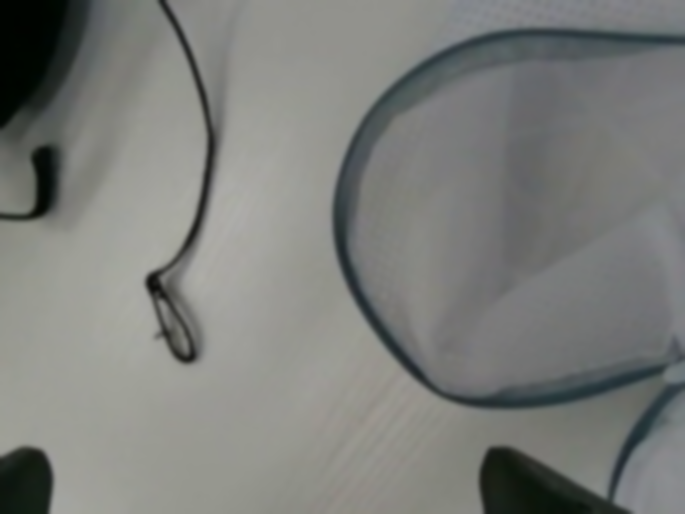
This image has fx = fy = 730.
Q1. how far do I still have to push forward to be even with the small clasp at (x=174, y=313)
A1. Roughly 18.9 centimetres ahead of the tips.

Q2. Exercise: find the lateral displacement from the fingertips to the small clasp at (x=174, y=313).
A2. Maybe 5.2 centimetres to the left.

